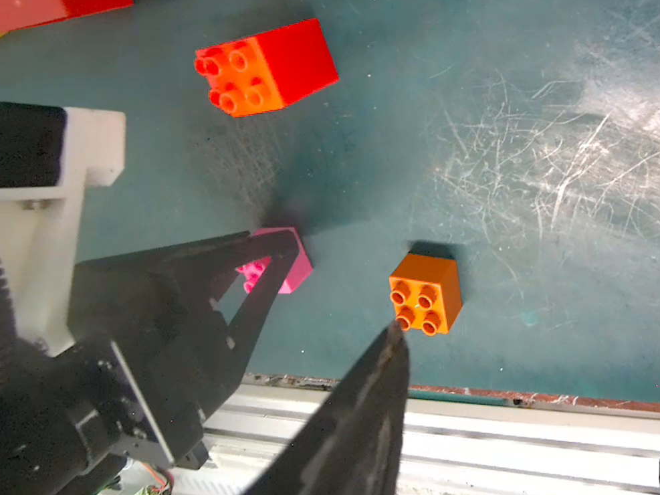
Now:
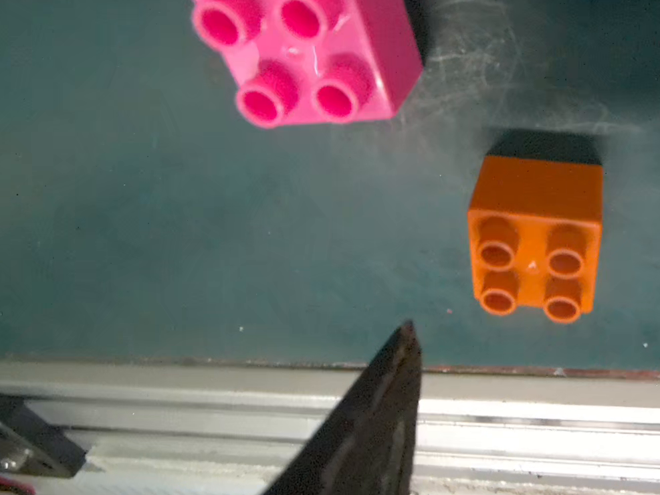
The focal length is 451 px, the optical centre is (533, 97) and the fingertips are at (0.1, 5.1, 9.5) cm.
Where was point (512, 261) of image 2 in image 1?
[405, 301]
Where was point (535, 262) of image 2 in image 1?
[415, 303]
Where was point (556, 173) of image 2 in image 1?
[433, 263]
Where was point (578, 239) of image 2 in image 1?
[432, 292]
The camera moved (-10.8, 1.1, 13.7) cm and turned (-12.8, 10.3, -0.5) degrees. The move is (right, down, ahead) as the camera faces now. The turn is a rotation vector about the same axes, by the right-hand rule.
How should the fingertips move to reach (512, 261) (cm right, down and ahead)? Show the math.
In image 1: (405, 301)
Lens distortion: small
Without the rotation = (405, 301) rotated by (12.8, -10.3, 0.5) degrees = (323, 197)
Parallax in x = 323 - 512 = -189 px
Pixels from centre = 323 - 533 = -210 px
Depth = (focal length × move right - pixels from centre × move ahead) / parallax = (451 × (-10.8) - (-210) × 13.7) / (-189) = (-4870.8 - (-2877)) / (-189) = -1993.8 / (-189) = 10.5 cm
Right of the camera ≈ -0.5 cm
Down from the camera ≈ 3.6 cm
Offset = (right, down, depth) - fingertips = (-0.5, 3.6, 10.5) - (0.1, 5.1, 9.5) = (-0.6, -1.5, 1.0) cm
Would the fingertips close on that exact spot? no
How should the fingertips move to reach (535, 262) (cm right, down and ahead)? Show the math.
In image 1: (415, 303)
Lens distortion: small
Without the rotation = (415, 303) rotated by (12.8, -10.3, 0.5) degrees = (334, 198)
Parallax in x = 334 - 535 = -201 px
Pixels from centre = 334 - 533 = -199 px
Depth = (focal length × move right - pixels from centre × move ahead) / parallax = (451 × (-10.8) - (-199) × 13.7) / (-201) = (-4870.8 - (-2726.3)) / (-201) = -2144.5 / (-201) = 10.7 cm
Right of the camera ≈ 0.0 cm
Down from the camera ≈ 3.6 cm
Offset = (right, down, depth) - fingertips = (0.0, 3.6, 10.7) - (0.1, 5.1, 9.5) = (-0.1, -1.5, 1.2) cm
Would the fingertips close on that exact spot? no
